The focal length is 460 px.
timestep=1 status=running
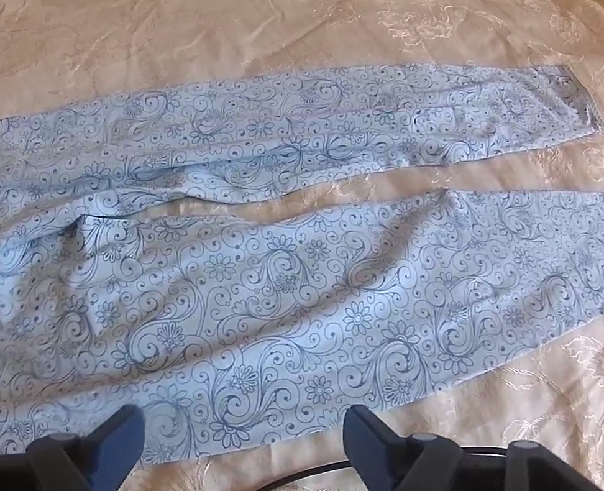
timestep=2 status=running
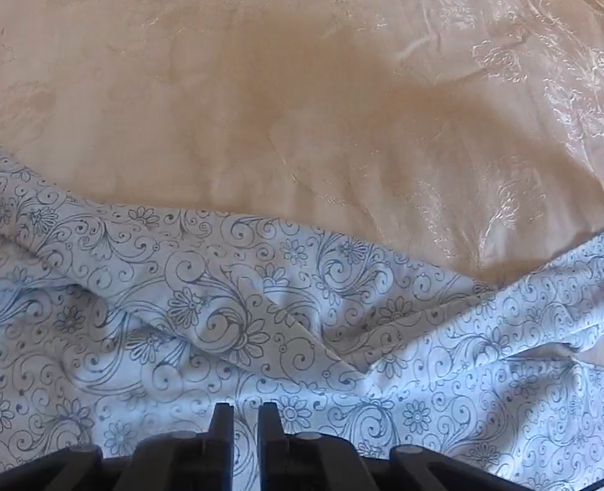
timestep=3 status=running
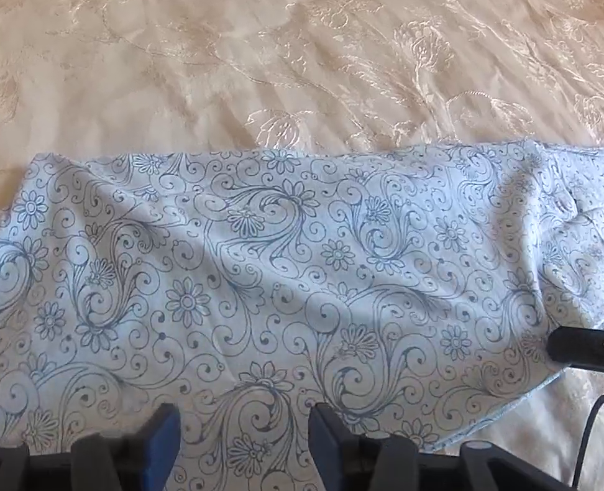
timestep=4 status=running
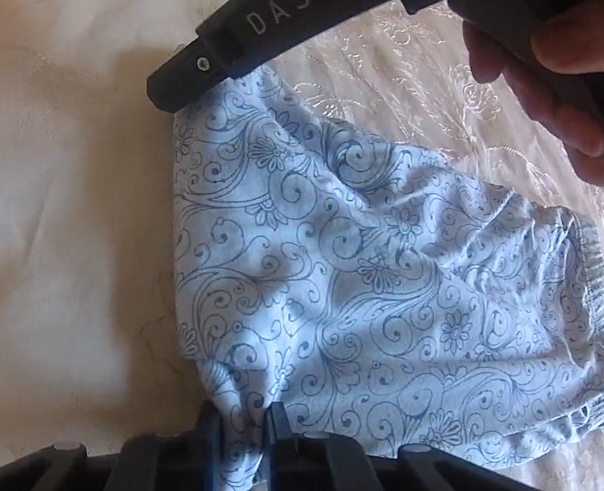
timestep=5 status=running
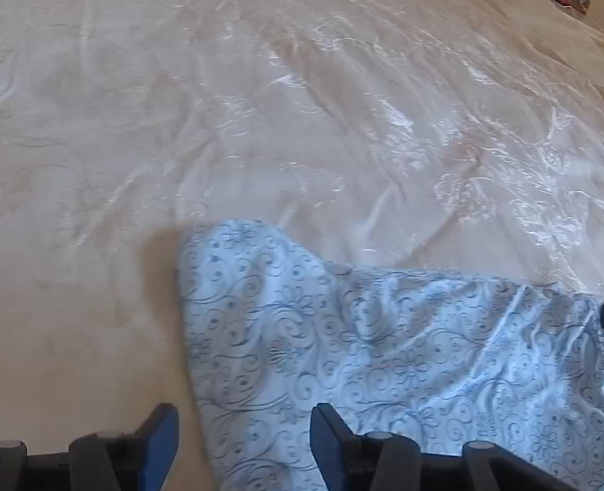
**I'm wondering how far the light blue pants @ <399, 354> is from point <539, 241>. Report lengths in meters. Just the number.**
0.192

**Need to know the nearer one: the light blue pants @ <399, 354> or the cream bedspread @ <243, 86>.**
light blue pants

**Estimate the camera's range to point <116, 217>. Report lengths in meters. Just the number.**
0.257

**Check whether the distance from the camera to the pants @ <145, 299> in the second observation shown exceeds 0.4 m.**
No

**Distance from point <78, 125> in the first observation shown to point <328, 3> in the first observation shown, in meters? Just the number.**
0.302

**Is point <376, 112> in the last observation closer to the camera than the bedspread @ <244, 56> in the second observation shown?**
No

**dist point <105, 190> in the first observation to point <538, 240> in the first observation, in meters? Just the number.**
0.353

